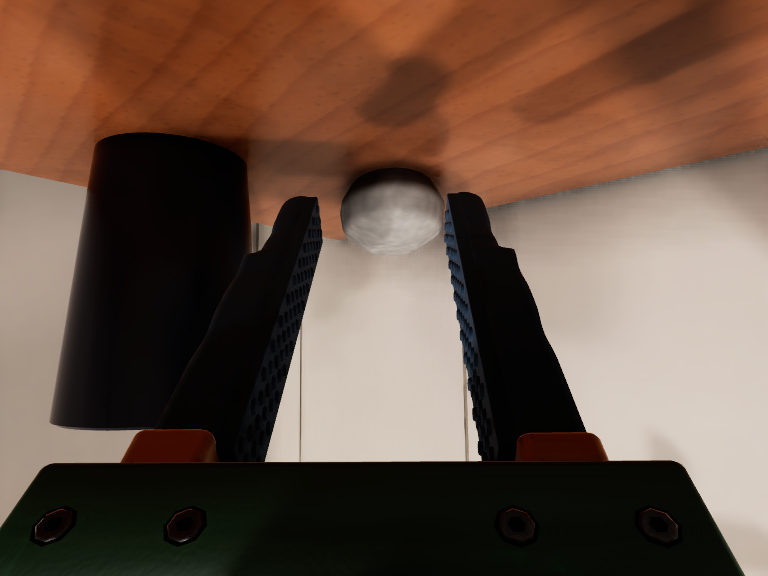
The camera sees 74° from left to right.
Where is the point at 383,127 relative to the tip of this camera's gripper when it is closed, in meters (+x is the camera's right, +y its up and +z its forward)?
(0.000, 0.036, 0.019)

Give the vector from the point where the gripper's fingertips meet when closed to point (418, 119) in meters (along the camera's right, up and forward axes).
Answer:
(0.013, 0.037, 0.013)

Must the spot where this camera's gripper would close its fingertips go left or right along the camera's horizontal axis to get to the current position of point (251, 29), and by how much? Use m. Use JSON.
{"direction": "left", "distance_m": 0.033}

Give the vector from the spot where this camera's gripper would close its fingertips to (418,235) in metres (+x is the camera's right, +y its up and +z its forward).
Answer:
(0.017, 0.002, 0.072)

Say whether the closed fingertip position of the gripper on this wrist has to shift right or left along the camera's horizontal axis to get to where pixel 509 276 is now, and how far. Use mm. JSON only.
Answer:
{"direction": "right", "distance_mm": 29}

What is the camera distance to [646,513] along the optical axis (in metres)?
0.056

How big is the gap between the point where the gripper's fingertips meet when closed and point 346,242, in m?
0.209

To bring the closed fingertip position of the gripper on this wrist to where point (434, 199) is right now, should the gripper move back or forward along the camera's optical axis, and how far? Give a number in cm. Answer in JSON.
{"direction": "forward", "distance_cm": 6.2}

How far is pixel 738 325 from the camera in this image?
0.212m

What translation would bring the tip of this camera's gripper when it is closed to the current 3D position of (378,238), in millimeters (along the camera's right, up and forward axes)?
(-2, 0, 71)

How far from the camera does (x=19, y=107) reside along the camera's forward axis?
0.167 m

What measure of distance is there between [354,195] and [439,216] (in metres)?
0.041

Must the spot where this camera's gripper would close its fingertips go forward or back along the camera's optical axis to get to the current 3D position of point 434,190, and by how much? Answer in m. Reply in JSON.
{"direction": "forward", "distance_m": 0.063}

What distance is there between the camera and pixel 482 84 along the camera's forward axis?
0.512ft

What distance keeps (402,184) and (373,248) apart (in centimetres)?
4.7

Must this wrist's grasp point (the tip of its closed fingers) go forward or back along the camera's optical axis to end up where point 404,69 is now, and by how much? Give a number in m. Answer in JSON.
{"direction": "back", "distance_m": 0.020}

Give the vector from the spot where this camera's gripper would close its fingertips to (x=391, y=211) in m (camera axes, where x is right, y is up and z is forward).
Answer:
(0.004, 0.010, 0.052)

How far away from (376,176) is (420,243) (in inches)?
1.72

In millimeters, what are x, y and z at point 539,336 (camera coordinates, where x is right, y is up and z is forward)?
(30, -9, 99)

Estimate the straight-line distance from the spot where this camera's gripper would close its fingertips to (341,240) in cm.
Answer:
21.4
